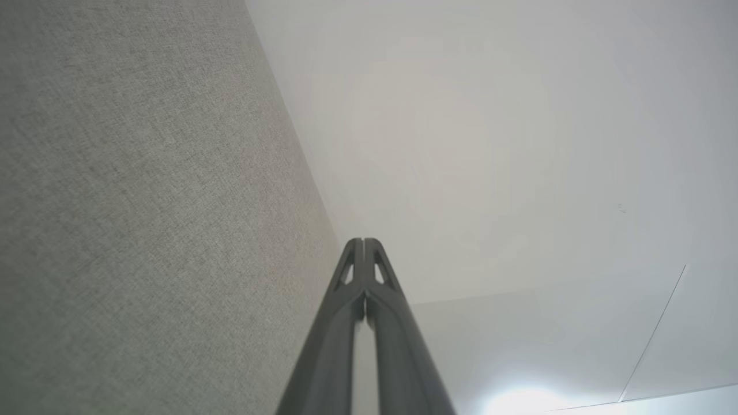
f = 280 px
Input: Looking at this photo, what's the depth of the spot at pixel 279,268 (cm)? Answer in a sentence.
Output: The spot at pixel 279,268 has a depth from the camera of 27.9 centimeters.
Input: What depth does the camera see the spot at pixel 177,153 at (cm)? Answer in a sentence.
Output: The range from the camera to the spot at pixel 177,153 is 18.3 centimeters.
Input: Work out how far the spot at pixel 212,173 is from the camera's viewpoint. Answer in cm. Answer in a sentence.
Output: The distance from the camera to the spot at pixel 212,173 is 21.2 centimeters.
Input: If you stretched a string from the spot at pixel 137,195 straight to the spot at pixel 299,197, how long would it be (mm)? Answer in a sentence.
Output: The actual distance between the spot at pixel 137,195 and the spot at pixel 299,197 is close to 223 millimeters.
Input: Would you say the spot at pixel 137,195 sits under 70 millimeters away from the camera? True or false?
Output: False.
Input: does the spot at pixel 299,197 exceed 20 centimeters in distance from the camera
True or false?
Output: True.
